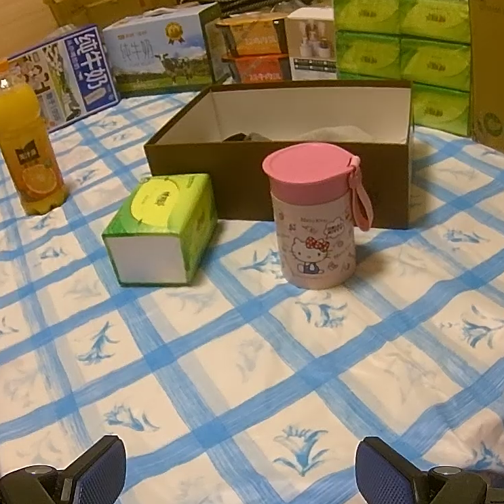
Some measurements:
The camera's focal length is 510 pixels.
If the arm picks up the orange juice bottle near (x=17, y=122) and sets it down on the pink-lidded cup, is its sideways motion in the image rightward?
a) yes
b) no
a
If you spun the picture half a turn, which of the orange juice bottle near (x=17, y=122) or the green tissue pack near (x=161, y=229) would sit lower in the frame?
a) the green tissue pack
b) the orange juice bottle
b
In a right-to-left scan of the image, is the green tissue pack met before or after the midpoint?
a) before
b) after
b
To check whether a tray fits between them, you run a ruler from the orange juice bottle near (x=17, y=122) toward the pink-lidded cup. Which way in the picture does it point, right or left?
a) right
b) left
a
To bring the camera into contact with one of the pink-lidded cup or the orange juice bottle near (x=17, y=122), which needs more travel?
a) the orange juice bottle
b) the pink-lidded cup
a
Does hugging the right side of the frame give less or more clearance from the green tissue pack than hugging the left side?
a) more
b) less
a
